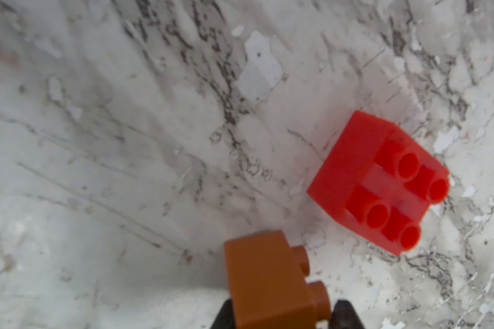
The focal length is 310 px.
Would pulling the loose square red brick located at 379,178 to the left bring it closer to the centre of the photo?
Yes.
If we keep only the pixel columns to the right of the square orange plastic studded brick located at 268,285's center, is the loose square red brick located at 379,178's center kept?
Yes.
